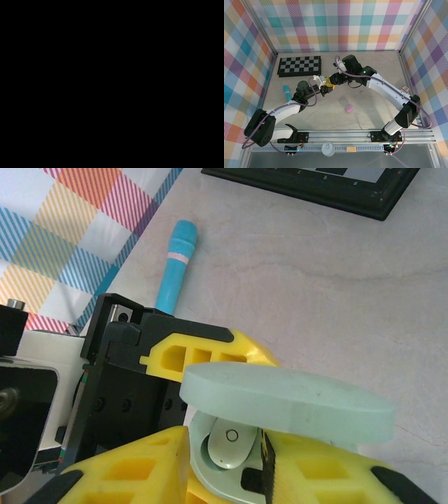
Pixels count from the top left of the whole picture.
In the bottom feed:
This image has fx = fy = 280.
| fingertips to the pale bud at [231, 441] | 0.4 centimeters |
